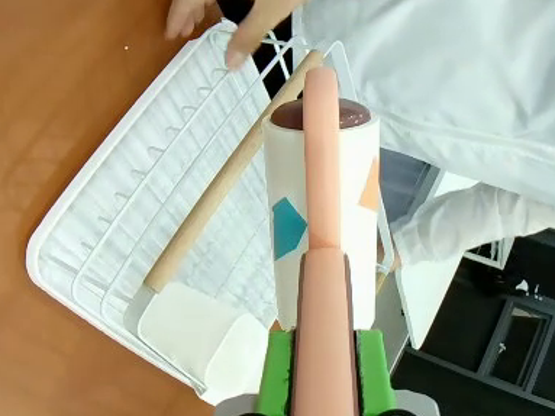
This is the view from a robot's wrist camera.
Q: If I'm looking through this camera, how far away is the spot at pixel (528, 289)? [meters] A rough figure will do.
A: 4.83 m
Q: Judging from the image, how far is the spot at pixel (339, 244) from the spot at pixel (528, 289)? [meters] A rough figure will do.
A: 5.36 m
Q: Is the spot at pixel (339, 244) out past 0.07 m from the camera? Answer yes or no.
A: yes
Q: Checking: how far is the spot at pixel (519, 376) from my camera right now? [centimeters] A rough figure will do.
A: 448 cm
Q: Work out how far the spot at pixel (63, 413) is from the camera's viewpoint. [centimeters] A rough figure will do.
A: 48 cm
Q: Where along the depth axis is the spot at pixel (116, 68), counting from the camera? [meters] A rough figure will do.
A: 0.43 m
